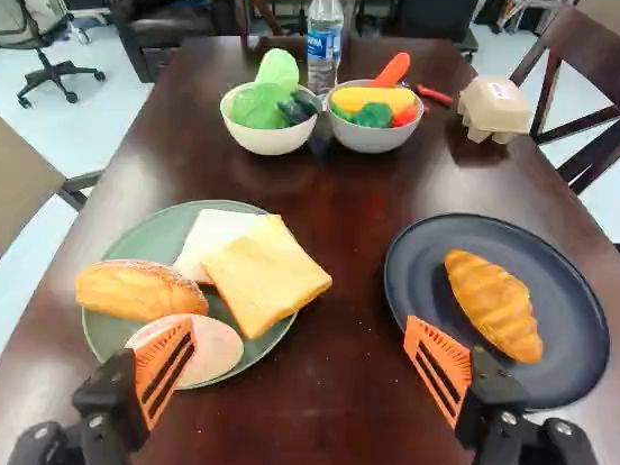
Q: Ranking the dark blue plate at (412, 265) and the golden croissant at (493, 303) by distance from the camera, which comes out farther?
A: dark blue plate
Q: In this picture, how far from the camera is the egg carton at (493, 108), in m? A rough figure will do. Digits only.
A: 0.46
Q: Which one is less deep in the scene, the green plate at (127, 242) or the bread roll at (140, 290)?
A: bread roll
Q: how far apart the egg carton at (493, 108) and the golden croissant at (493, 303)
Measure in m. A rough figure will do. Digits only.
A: 0.39
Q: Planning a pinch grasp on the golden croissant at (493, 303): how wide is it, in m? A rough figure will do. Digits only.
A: 0.07
